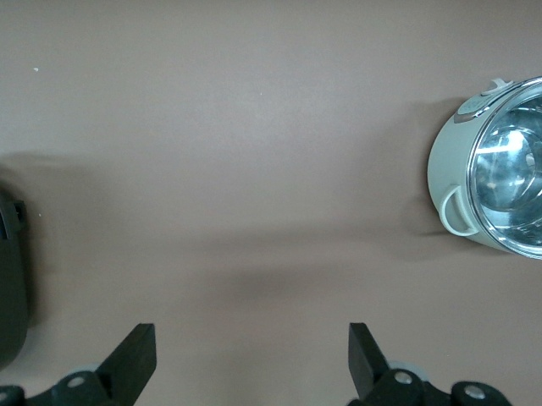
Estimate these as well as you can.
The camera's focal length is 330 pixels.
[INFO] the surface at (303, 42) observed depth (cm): 52.8
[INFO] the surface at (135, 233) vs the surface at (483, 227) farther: surface at (135, 233)
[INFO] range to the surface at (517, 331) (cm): 59.0
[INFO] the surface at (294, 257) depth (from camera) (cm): 57.5
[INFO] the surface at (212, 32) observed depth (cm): 52.7
